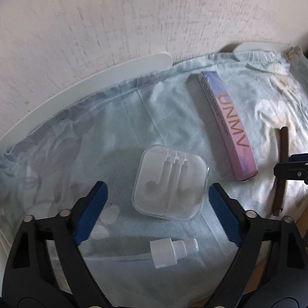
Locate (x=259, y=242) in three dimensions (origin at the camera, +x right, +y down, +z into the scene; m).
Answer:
(0.051, 0.043, 0.046)

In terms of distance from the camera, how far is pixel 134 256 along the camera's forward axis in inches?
4.53

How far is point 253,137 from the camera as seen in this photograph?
143 millimetres

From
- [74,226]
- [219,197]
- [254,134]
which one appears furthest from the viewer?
[254,134]

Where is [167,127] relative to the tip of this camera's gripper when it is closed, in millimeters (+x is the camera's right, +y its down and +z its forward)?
(11, -63, 15)

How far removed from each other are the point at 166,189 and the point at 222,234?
7.9 cm

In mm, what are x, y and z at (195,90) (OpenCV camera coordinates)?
(49, -76, 157)

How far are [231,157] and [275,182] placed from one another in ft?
0.254

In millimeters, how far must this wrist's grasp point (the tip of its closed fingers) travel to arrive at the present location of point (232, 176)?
80

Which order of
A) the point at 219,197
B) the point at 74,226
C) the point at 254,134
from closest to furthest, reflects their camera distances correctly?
the point at 74,226 → the point at 219,197 → the point at 254,134

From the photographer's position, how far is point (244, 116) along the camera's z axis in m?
0.149

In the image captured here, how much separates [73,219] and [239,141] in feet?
0.510

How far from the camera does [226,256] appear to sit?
4.40 inches

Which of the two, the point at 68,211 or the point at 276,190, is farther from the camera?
the point at 276,190

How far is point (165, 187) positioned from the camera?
0.392 ft

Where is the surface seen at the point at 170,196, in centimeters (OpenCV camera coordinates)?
(1.4, 3.6, 11.8)

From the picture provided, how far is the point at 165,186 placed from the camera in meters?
0.120

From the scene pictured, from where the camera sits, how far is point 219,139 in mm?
143

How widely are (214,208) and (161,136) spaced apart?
8.4 cm

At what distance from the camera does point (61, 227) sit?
0.061m

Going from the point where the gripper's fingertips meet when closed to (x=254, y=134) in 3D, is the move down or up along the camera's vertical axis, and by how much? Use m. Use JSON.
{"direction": "up", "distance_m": 0.059}

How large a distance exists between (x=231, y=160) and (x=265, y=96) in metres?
0.130

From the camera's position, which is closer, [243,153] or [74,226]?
[74,226]

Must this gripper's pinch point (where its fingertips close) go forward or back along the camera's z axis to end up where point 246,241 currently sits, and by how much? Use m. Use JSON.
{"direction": "back", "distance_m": 0.081}

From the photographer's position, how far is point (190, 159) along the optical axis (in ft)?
0.407

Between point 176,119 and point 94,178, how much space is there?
10.2 cm

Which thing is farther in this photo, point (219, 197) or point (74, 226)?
point (219, 197)
